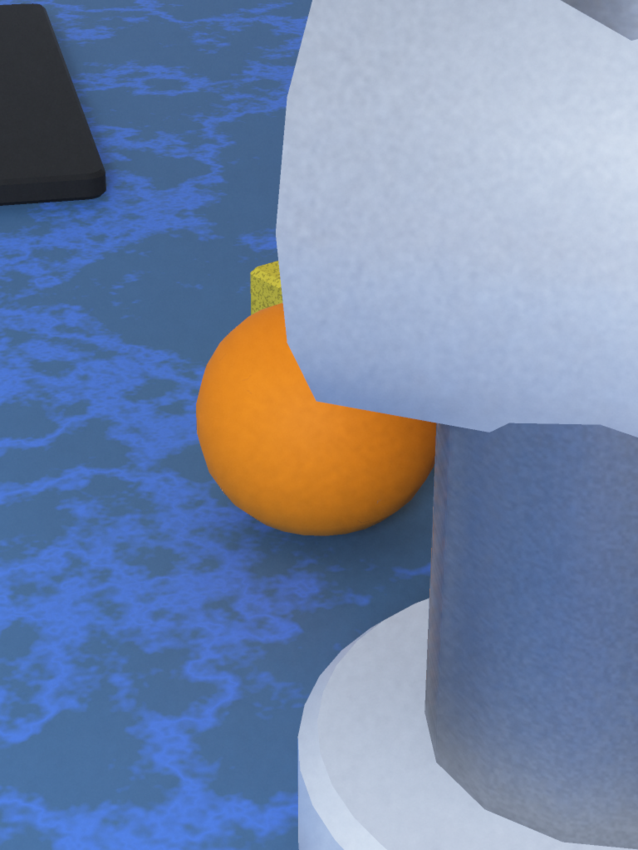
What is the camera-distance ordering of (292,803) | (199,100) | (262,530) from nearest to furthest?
(292,803) < (262,530) < (199,100)

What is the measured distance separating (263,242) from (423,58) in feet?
1.437

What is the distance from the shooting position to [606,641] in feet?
0.953

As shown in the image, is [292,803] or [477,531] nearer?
[477,531]

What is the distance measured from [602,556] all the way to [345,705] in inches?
3.42

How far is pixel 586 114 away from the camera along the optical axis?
0.246 metres

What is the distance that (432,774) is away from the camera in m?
0.329

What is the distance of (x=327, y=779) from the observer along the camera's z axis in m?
0.328

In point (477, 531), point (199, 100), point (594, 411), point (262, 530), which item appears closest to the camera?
point (594, 411)

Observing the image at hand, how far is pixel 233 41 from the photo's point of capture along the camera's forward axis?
995mm

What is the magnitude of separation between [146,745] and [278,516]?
8.8cm

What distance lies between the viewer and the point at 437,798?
1.058ft

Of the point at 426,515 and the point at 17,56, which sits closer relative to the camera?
the point at 426,515

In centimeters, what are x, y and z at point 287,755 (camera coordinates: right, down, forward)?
(-0.7, 7.8, 39.0)

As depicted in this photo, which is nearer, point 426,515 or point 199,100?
point 426,515

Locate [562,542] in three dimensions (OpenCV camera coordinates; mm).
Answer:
(42, 20, 285)

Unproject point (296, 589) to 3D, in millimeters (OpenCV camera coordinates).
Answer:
(-6, 45, 454)

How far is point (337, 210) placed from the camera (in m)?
0.262

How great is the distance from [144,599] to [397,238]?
0.213 metres

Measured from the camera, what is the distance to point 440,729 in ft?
1.076

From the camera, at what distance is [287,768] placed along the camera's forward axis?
1.265 ft

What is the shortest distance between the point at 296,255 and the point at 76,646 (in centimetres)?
19.2

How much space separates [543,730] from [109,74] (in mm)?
690
